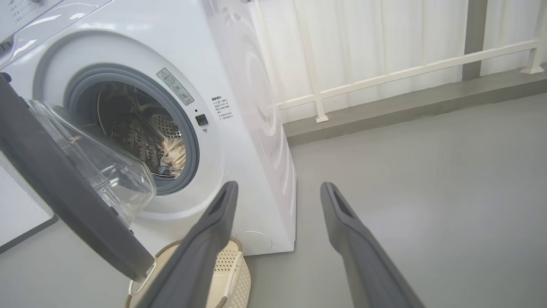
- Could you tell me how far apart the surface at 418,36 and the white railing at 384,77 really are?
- 247 millimeters
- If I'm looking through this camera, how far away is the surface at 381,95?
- 1304 millimeters
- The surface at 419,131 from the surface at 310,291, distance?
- 954 millimeters
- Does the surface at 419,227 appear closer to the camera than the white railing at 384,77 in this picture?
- yes
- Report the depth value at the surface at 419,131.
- 1033 millimeters
